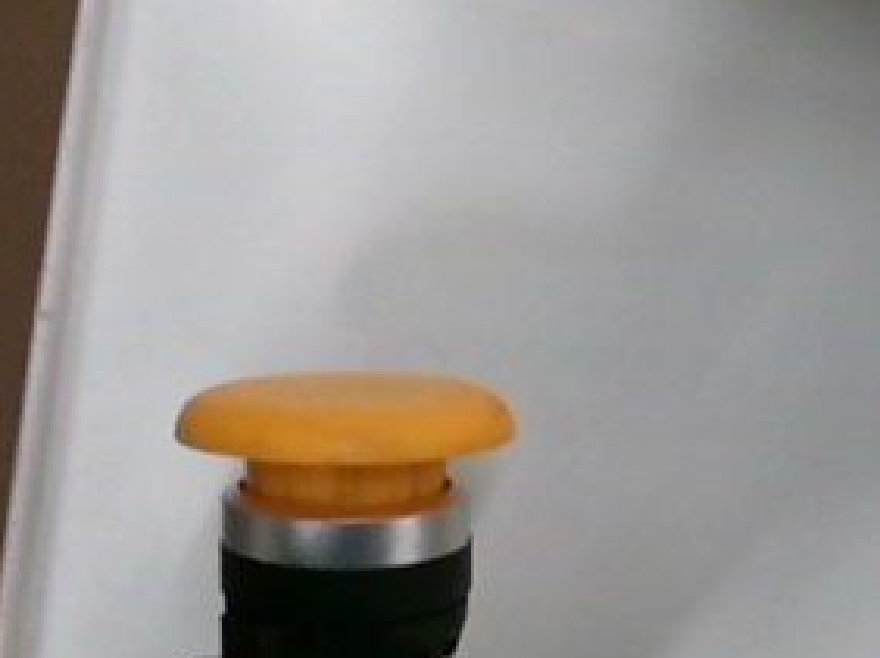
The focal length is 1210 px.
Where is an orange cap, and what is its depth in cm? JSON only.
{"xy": [335, 441], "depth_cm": 13.5}
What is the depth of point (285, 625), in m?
0.14
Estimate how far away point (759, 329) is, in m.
0.20
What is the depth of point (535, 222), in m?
0.20
